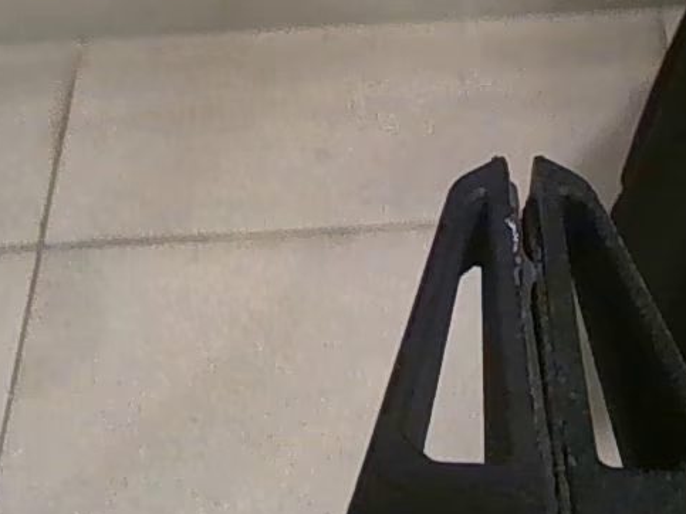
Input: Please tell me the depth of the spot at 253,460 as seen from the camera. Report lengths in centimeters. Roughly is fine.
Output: Approximately 78 cm.
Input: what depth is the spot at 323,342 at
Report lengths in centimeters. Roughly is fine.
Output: Approximately 82 cm.
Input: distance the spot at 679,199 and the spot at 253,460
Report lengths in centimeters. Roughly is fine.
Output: Approximately 41 cm.
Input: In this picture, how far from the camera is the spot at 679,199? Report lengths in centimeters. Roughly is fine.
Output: Approximately 56 cm.
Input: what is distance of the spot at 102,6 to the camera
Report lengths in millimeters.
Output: Approximately 957 mm.
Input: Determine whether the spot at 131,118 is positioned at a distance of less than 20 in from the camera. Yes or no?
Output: No.
